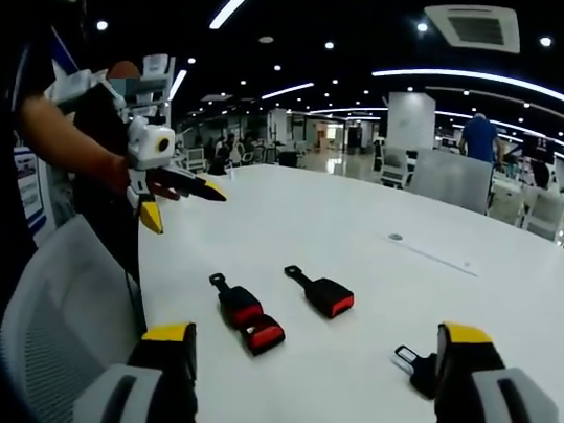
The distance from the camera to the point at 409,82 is 153.5 inches.
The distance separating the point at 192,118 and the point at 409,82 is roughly 223.4 inches.
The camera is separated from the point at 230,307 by 11.2 inches.
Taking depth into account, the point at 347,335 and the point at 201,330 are 8.3 inches apart.
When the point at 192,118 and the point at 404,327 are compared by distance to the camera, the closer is the point at 404,327.
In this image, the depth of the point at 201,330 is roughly 10.8 inches.
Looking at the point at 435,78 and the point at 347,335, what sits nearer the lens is the point at 347,335.
